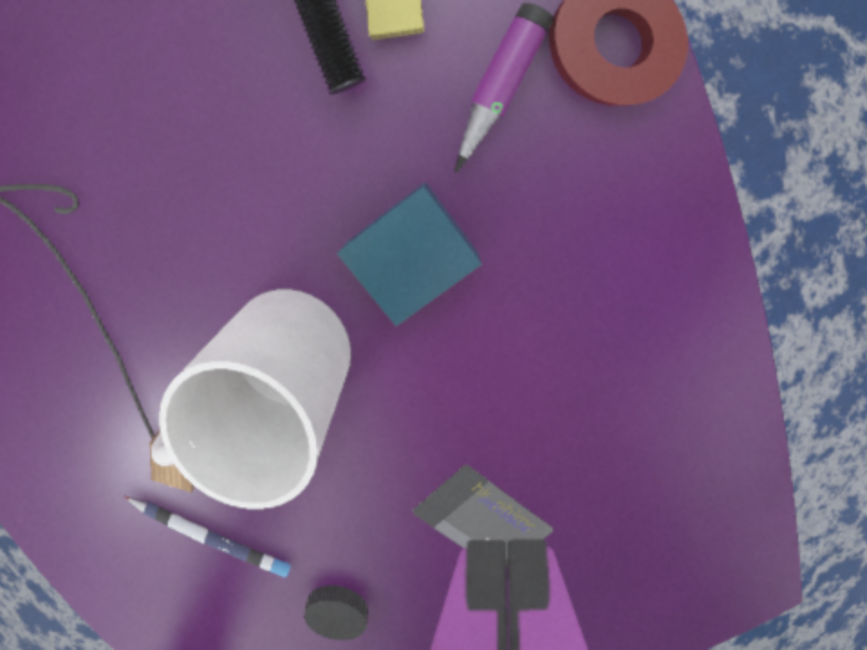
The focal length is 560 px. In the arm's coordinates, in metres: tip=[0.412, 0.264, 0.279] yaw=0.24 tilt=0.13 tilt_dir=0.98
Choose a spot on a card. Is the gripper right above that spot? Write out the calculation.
Card: pixel (479, 511)
Going straight down, the gripper lands at: (464, 268)
Error right in the picture ≈ 0.005 m
Error up in the picture ≈ -0.175 m
Picture right, in the arm's axes = (cos(yaw), sin(yaw)) = (cos(0.24), sin(0.24)) = (0.971, 0.238)
Picture up, in the arm's axes = (-sin(yaw), cos(yaw)) = (-0.238, 0.971)
Move = error right × picture right + error up × picture up = 0.005 × (0.971, 0.238) + (-0.175) × (-0.238, 0.971) = (0.047, -0.169) m
Target = tip + move = (0.412, 0.264) + (0.047, -0.169) = (0.459, 0.095) m
Distance to move = √(0.047² + (-0.169)²) = 0.175 m
Lined up (within 0.02 m)? 0.175 ≥ 0.02, so no
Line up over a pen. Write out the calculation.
Pen: pixel (212, 537)
Going straight down, the gripper lands at: (464, 268)
Error right in the picture ≈ -0.190 m
Error up in the picture ≈ -0.190 m
Picture right, in the arm's axes = (cos(yaw), sin(yaw)) = (cos(0.24), sin(0.24)) = (0.971, 0.238)
Picture up, in the arm's axes = (-sin(yaw), cos(yaw)) = (-0.238, 0.971)
Move = error right × picture right + error up × picture up = -0.190 × (0.971, 0.238) + (-0.190) × (-0.238, 0.971) = (-0.139, -0.230) m
Target = tip + move = (0.412, 0.264) + (-0.139, -0.230) = (0.273, 0.034) m
Distance to move = √((-0.139)² + (-0.230)²) = 0.269 m
Lined up already (within 0.02 m)? 0.269 ≥ 0.02, so no
